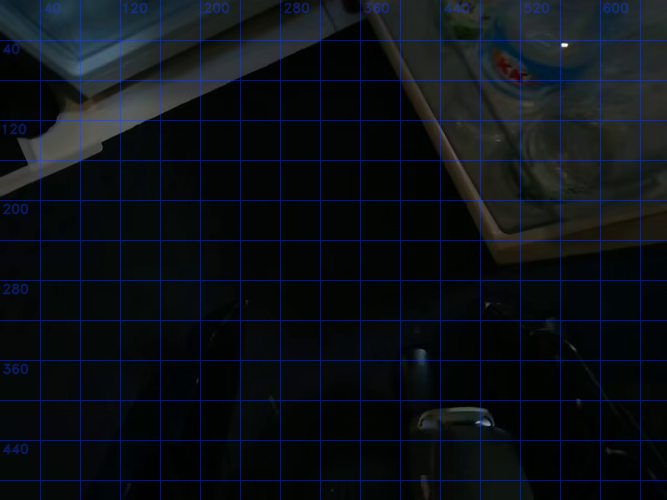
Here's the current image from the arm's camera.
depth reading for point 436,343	61.4 centimetres.
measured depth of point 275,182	65.2 centimetres.
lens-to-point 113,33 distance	59.1 centimetres.
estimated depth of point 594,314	60.9 centimetres.
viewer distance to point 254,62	67.8 centimetres.
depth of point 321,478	60.0 centimetres.
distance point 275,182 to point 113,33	30.2 centimetres.
